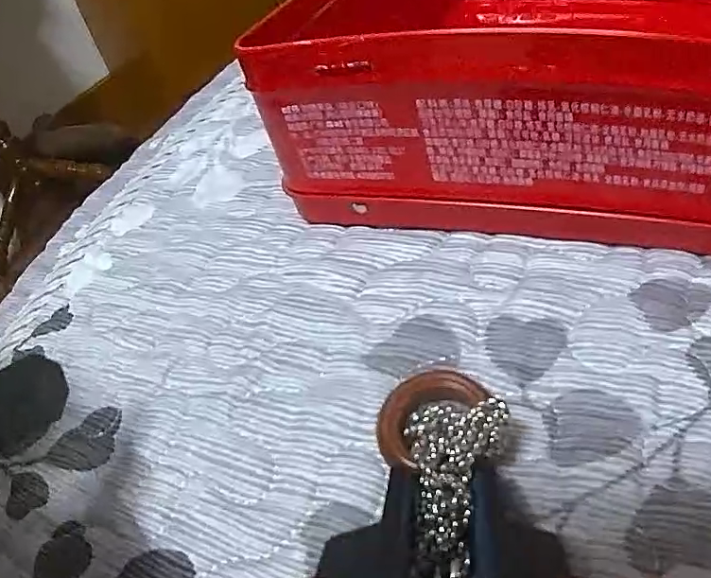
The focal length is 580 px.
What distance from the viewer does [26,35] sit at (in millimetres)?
1458

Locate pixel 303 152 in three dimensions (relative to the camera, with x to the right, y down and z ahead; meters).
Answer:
(-0.017, -0.043, 0.181)

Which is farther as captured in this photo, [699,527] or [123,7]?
[123,7]

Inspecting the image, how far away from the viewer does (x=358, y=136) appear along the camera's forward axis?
0.551 ft

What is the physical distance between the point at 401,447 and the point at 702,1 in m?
0.31

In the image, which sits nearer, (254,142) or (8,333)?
(8,333)

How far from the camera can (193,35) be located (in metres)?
1.41

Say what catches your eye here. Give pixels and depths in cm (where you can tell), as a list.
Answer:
- open red tin box (630,142): 13.3 cm
- silver bead chain (452,473)
- brown ring (417,402)

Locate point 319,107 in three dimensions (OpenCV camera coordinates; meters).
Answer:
(-0.012, -0.053, 0.165)

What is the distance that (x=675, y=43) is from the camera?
0.11 m

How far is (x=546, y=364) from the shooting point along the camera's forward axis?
0.14 metres

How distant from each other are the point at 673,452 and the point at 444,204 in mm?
98

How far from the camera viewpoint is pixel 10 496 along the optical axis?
0.523ft

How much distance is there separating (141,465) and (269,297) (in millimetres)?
66

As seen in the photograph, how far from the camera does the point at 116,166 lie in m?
1.52

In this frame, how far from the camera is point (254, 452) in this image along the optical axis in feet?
0.48

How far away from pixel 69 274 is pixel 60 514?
115mm

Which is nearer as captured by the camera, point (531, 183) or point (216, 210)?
point (531, 183)
